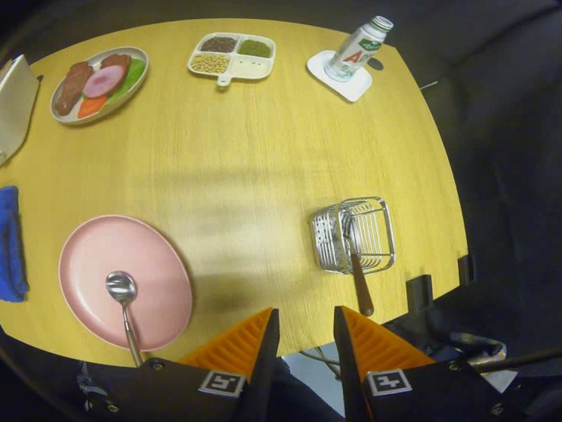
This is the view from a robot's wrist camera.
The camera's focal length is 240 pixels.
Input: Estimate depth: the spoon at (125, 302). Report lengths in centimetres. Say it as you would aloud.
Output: twenty-six centimetres
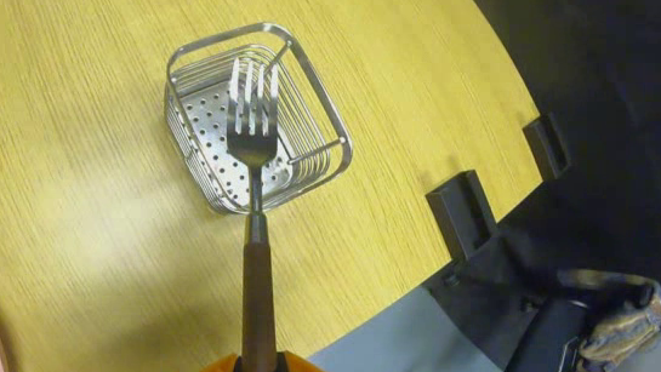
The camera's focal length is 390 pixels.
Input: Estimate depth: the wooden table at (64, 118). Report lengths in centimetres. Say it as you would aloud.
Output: twenty-four centimetres
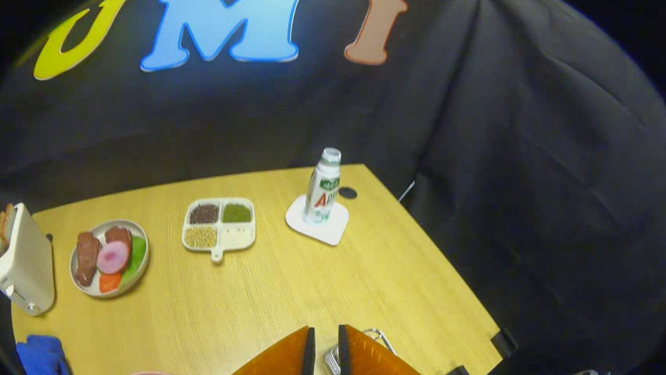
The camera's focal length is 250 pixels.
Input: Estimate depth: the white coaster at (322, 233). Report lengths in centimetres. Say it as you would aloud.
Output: fifty-six centimetres
